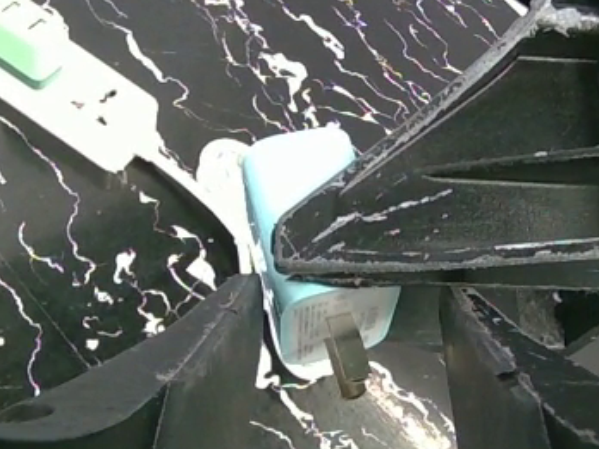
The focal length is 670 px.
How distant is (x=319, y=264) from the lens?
13.5 cm

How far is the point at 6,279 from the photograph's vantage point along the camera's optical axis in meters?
0.409

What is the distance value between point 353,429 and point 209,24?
32.7 cm

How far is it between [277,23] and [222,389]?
486 millimetres

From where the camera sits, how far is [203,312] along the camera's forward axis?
0.406 ft

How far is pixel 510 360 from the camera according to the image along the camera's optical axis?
0.315 feet

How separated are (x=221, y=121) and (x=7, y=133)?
141 millimetres

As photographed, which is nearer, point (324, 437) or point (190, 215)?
point (324, 437)

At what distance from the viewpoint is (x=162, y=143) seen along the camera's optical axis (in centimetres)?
47.7

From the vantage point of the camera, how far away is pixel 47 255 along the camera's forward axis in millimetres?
421

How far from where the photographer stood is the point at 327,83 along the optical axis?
21.30 inches

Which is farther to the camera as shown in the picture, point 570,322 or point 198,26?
point 198,26

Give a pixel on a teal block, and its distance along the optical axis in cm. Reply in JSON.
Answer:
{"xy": [298, 162], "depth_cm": 15.3}

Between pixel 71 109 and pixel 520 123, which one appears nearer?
pixel 520 123

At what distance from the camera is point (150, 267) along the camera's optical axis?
1.424 feet

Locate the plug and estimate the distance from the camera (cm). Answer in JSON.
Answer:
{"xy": [28, 42], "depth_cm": 40.0}

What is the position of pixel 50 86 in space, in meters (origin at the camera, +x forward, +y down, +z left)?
(0.440, -0.088, 0.157)

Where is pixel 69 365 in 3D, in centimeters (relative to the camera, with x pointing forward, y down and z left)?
(39.5, 8.0, 13.0)

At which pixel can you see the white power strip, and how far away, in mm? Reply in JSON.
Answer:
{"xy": [109, 116], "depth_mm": 440}

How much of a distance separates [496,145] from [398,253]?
0.034 m
